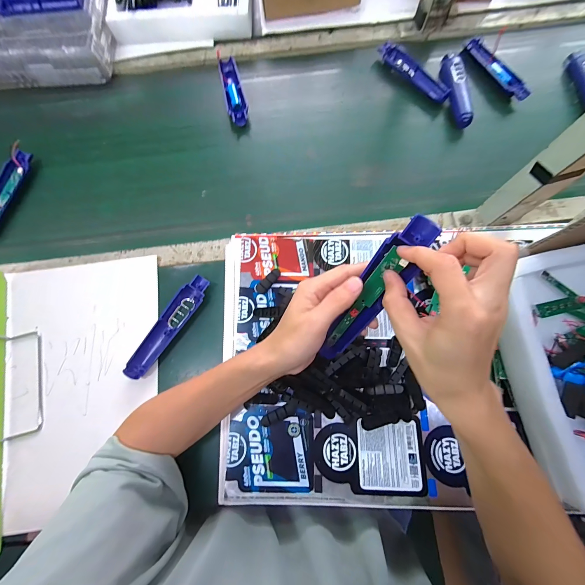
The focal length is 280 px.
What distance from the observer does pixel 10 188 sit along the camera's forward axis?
49.1cm

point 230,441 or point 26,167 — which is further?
point 26,167

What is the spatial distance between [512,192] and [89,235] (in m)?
0.676

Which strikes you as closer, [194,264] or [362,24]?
[194,264]

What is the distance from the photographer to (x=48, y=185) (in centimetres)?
51.2

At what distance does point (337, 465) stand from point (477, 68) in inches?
30.76

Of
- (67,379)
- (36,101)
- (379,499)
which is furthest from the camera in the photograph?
(36,101)

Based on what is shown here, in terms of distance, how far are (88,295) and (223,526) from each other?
1.261ft

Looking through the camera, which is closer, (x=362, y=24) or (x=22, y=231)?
(x=22, y=231)

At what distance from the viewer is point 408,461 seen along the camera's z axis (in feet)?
1.197

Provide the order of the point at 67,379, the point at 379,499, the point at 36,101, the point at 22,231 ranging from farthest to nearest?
the point at 36,101
the point at 22,231
the point at 67,379
the point at 379,499

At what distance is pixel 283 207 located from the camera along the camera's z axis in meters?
0.503

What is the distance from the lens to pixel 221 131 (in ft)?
1.745

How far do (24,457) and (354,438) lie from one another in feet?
1.516

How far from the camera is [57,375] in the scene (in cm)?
41.4

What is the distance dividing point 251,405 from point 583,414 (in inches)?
16.16

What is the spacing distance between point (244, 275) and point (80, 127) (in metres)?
0.465

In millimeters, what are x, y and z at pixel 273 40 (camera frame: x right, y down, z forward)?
(-39, -527, 582)

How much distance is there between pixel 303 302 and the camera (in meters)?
0.270

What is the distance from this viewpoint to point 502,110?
552mm

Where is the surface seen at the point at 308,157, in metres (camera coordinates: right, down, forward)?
(0.030, -0.257, 0.530)

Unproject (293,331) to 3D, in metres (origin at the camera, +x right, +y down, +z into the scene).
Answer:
(0.001, 0.037, 0.262)

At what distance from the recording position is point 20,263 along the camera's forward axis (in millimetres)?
470
